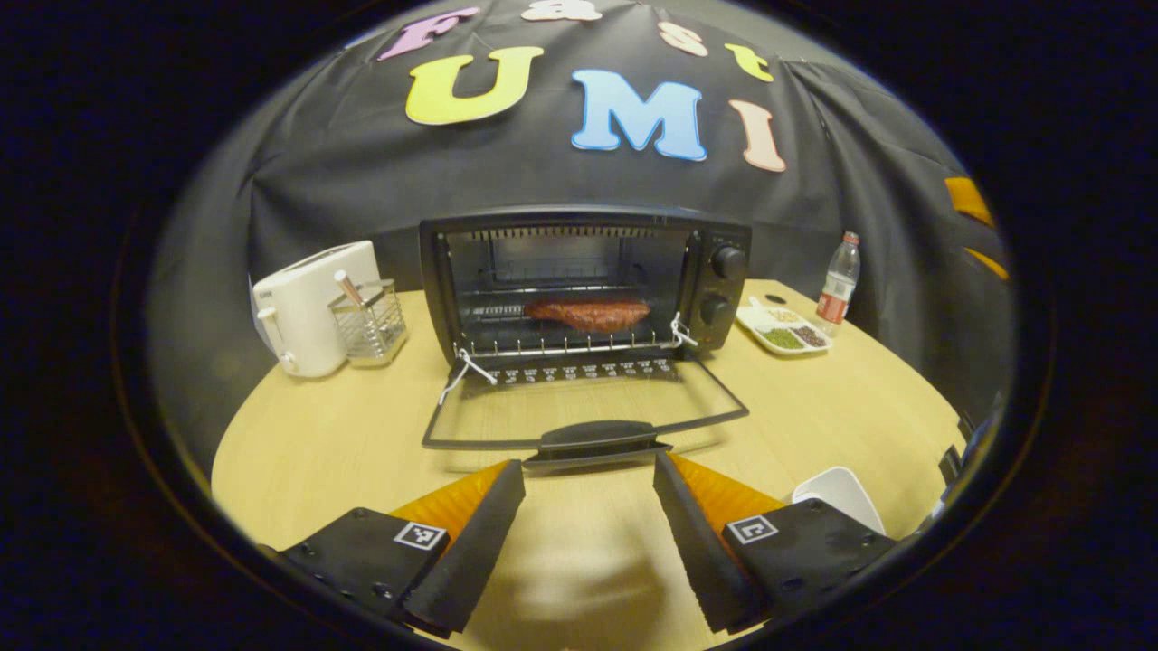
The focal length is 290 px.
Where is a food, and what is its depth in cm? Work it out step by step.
Pixel: (588, 313)
Edges: (529, 317), (647, 315)
Span in pixels = sqrt((647 - 529)**2 + (317 - 315)**2) = 118 px
Real span ~ 13.4 cm
Distance = focal length * real span / span in pixels = 290 * 13.4 / 118 = 32.9 cm
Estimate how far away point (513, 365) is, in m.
0.329
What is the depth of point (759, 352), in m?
0.385
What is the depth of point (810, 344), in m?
0.371
